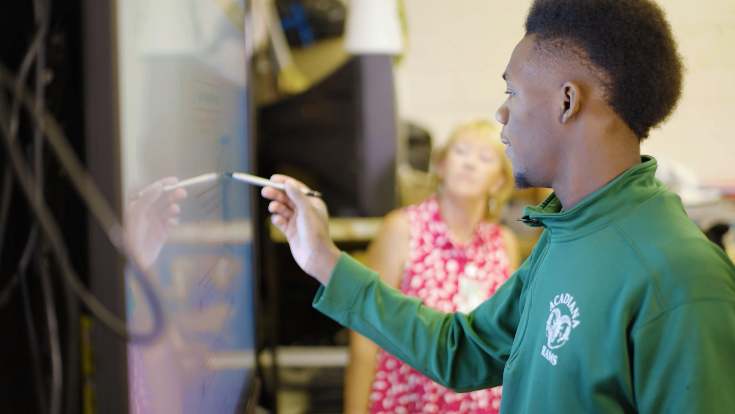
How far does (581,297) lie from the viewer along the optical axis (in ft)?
1.85

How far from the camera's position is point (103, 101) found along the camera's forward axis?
0.32 m

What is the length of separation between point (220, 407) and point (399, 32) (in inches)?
51.3

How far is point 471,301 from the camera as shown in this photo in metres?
1.44

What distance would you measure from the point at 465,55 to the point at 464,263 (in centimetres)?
146

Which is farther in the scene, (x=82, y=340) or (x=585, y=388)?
(x=585, y=388)

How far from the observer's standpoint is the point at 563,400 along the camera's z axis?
56cm

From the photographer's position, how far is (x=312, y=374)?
1841 millimetres

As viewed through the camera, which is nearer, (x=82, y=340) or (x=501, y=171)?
(x=82, y=340)

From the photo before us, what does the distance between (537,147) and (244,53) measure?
632 millimetres

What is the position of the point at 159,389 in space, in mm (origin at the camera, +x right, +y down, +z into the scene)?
(-175, 154, 450)

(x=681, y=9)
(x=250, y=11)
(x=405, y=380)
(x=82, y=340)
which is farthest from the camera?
(x=681, y=9)

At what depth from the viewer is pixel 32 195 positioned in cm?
27

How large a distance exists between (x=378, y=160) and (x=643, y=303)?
1083 mm

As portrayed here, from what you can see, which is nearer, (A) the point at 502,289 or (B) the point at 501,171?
(A) the point at 502,289

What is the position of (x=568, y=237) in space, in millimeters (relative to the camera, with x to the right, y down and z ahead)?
(235, 36, 622)

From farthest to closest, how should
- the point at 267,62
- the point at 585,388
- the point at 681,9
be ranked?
1. the point at 681,9
2. the point at 267,62
3. the point at 585,388

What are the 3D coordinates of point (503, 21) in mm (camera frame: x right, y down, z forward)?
(658, -900, 2590)

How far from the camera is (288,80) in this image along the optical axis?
197 cm

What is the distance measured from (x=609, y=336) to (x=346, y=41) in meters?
1.34

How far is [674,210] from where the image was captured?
1.86ft

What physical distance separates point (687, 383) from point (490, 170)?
1.11m

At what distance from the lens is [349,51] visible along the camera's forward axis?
64.1 inches
